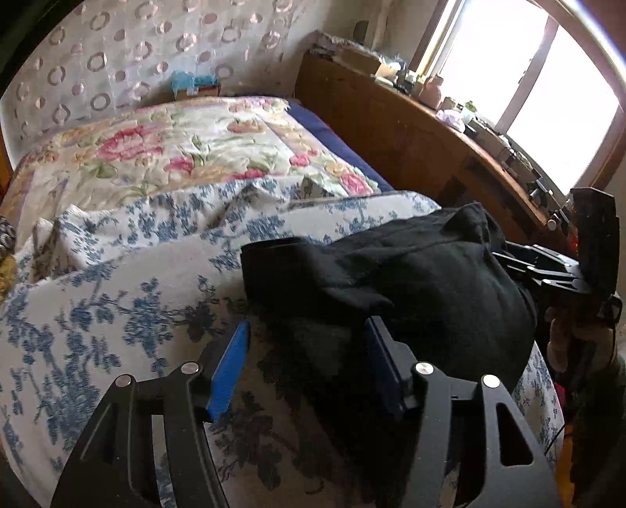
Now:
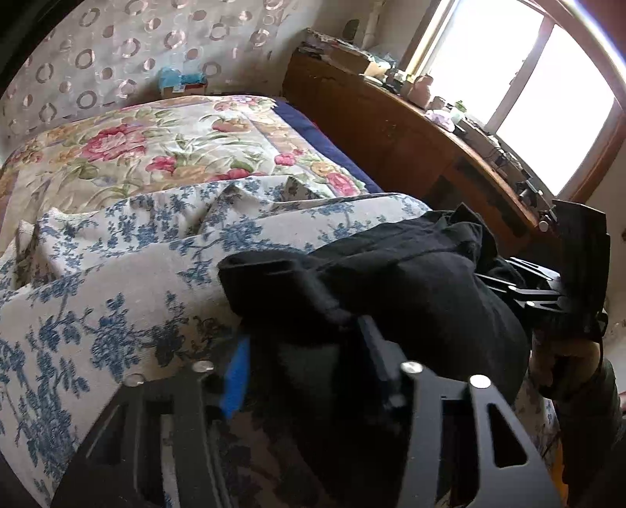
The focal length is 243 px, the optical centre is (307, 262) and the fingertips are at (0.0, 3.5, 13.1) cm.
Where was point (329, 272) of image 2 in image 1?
[343, 261]
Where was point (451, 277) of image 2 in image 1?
[460, 267]
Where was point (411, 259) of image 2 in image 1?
[422, 249]
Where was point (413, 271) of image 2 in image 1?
[424, 261]
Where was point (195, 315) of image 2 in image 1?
[225, 296]
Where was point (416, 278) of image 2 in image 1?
[426, 267]
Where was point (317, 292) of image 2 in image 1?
[330, 277]
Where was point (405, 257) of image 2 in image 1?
[416, 248]
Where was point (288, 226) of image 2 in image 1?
[307, 220]
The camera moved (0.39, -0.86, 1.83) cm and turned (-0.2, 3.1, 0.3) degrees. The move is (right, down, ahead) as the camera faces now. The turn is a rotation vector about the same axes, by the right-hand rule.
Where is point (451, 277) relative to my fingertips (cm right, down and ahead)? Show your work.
Same point in image 1: (460, 267)
Lens distortion: too large to triangulate
Depth by eye ~ 11.7 cm
Right of the camera ~ 7.9 cm
Down from the camera ~ 0.8 cm
Offset = (right, down, depth) - fingertips = (7.9, 0.8, 11.7) - (0.0, 3.5, 13.1) = (7.9, -2.7, -1.4) cm
Is that point where the fingertips would close? no
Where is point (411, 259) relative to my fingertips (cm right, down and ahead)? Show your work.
Same point in image 1: (422, 249)
Lens distortion: too large to triangulate
Depth by eye ~ 12.7 cm
Right of the camera ~ 5.8 cm
Down from the camera ~ -0.2 cm
Offset = (right, down, depth) - fingertips = (5.8, -0.2, 12.7) - (0.0, 3.5, 13.1) = (5.8, -3.7, -0.4) cm
Is that point where the fingertips would close? no
